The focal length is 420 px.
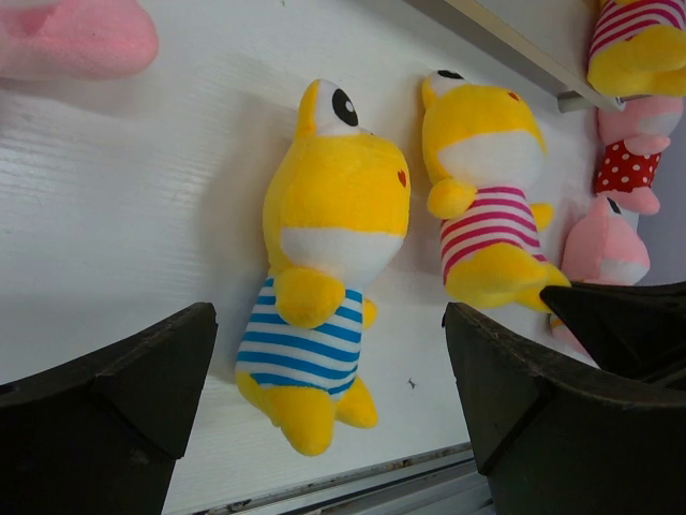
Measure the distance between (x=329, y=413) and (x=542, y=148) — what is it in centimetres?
25.5

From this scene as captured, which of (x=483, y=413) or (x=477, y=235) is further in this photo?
(x=477, y=235)

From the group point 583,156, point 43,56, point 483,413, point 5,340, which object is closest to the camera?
point 483,413

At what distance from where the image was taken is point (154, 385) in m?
0.103

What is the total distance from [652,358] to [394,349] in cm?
18.9

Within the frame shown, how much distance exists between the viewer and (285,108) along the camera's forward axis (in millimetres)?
287

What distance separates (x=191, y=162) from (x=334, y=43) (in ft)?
0.470

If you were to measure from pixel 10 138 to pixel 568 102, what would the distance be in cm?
54.6

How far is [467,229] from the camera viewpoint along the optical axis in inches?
12.10

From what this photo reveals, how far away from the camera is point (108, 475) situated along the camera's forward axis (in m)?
0.084

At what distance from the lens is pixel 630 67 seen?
0.374m

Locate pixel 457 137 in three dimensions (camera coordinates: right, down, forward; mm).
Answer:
(83, -94, 313)

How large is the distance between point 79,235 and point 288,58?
0.570 ft

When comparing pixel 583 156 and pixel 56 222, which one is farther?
pixel 583 156

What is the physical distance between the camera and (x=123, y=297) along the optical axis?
235 mm

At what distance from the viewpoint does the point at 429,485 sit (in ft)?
1.366

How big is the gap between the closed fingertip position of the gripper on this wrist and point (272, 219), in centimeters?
9.3

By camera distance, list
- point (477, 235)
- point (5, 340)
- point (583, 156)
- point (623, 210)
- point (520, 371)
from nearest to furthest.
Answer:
point (520, 371) < point (5, 340) < point (477, 235) < point (583, 156) < point (623, 210)

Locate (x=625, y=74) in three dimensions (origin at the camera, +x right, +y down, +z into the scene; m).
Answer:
(0.258, -0.175, 0.384)

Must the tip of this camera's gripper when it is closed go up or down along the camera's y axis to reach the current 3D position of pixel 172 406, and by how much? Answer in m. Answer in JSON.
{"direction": "down", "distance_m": 0.023}

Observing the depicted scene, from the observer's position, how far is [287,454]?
12.31 inches

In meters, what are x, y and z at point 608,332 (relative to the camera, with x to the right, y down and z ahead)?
(0.190, 0.050, 0.301)

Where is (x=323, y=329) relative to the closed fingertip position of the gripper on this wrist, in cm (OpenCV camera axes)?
(-0.7, 2.1, 8.3)

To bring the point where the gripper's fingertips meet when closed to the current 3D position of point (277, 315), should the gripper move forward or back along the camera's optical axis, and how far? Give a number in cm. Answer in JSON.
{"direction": "forward", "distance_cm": 8.9}

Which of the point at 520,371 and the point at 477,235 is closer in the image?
the point at 520,371

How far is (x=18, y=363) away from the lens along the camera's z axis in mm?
208

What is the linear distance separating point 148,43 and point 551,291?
29.7cm
